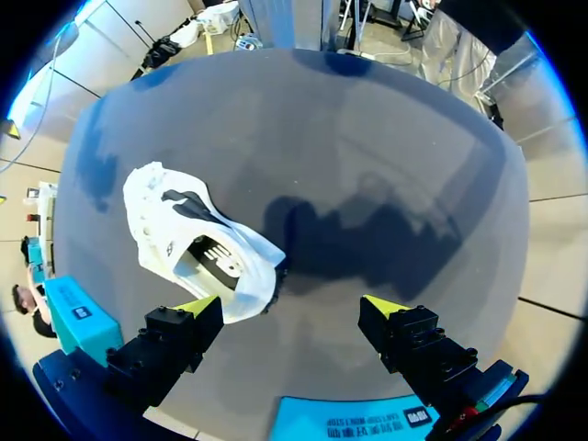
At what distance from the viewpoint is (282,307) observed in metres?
0.252

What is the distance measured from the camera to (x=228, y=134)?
0.864 feet

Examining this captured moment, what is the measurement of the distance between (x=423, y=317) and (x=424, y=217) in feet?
0.760

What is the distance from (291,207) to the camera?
0.254 m

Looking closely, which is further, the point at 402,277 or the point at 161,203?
the point at 402,277

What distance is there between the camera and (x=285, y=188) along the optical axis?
0.837 feet

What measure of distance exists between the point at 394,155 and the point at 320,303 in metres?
0.238

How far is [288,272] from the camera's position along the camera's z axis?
0.253 metres

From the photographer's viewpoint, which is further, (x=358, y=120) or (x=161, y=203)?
(x=358, y=120)

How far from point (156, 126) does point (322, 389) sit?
57.4cm

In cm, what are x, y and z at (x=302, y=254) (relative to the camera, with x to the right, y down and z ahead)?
(1.4, 3.8, 25.2)

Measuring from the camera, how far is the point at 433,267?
236mm

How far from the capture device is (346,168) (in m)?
0.250

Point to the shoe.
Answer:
(197, 243)

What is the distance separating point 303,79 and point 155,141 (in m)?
0.290

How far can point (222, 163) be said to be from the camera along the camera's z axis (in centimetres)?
26.3

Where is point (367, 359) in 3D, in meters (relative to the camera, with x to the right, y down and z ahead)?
(0.120, 0.216, 0.240)
